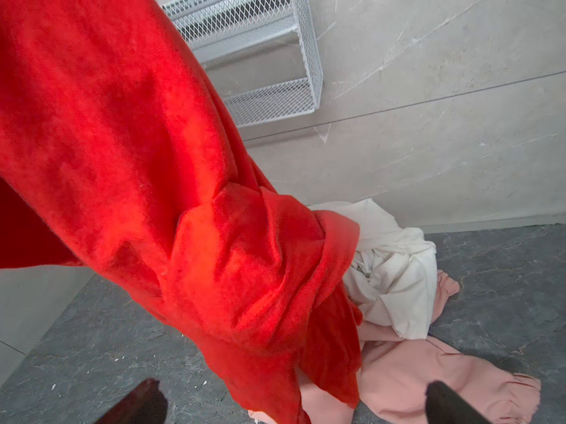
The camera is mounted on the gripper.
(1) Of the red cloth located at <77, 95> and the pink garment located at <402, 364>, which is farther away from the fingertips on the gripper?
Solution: the pink garment
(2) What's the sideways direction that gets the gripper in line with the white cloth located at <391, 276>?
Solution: right
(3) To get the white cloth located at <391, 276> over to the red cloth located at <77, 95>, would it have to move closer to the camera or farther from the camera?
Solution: closer
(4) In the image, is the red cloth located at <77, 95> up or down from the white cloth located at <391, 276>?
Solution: up
